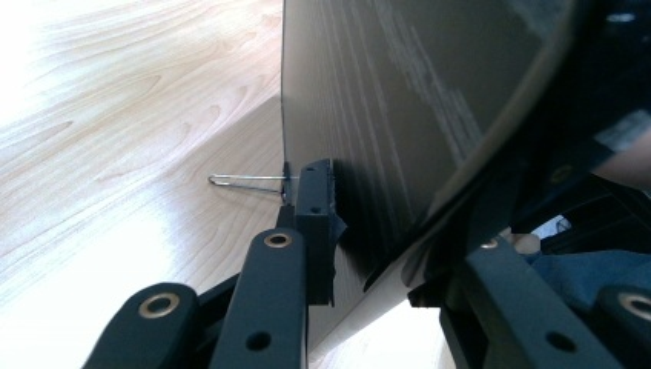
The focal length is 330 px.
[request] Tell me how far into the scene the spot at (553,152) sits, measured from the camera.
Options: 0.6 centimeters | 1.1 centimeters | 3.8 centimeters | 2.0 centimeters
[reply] 3.8 centimeters
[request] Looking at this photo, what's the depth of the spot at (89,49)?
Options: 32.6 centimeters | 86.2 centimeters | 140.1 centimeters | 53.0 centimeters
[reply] 32.6 centimeters
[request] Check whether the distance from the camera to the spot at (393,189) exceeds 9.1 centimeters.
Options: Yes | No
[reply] No
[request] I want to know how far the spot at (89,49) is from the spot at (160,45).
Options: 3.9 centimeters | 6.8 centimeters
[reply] 6.8 centimeters
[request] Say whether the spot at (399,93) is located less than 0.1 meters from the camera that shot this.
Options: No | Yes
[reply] Yes
